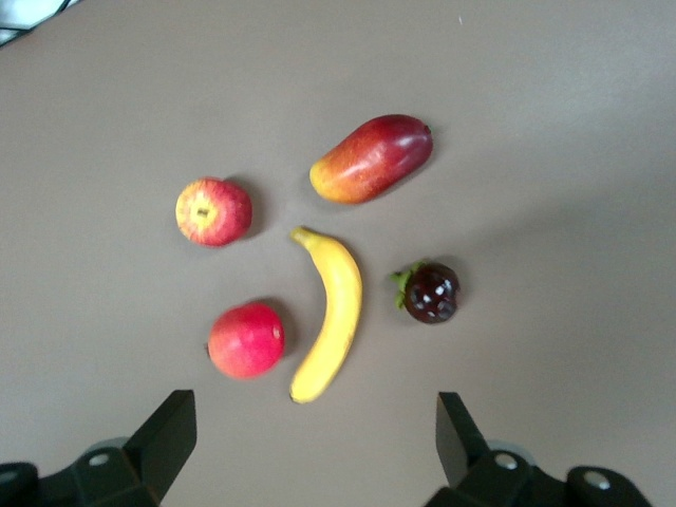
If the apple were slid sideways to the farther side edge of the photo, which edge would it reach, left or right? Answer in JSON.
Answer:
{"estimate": "right"}
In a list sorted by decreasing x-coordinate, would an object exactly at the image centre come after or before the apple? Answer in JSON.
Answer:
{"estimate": "before"}
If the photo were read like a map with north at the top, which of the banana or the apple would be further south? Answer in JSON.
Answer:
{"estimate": "the banana"}
